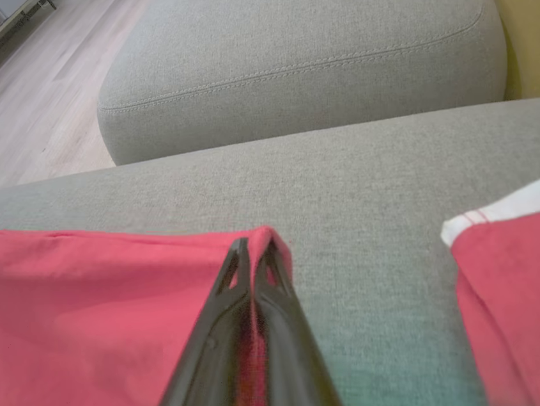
Find the depth of point x=107, y=9. Give it in cm.
~187.2 centimeters
What's the z-distance of point x=475, y=229 from the camera, in cm?
~12.0 centimeters
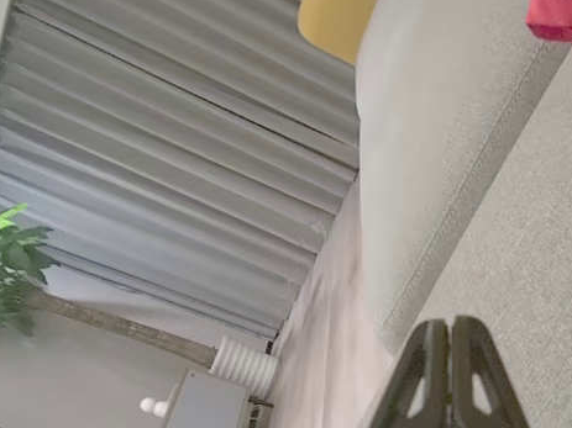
Find the depth of point x=256, y=178. Give it in cm.
~386.8 centimeters
What's the z-distance of point x=16, y=112 from the camera, in cm?
~391.2 centimeters
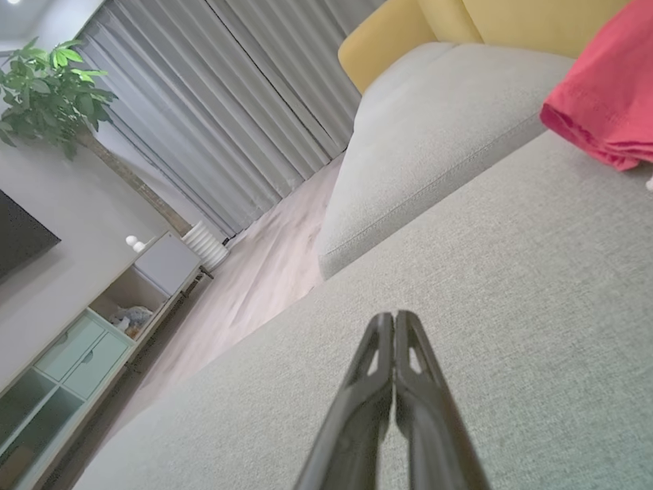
Find the depth of point x=346, y=89. Give it in cm.
~345.4 centimeters
What's the z-distance of point x=593, y=169 from the camera, in cm?
~25.2 centimeters
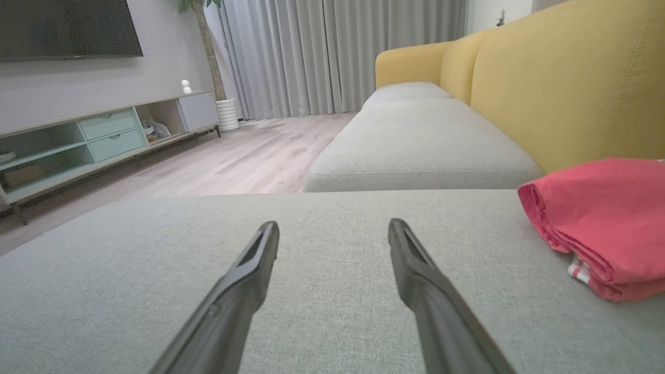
Find the depth of point x=204, y=77. Give it in cm.
~314.5 centimeters
What's the z-distance of point x=607, y=269 from the camera, in cm?
~18.8 centimeters
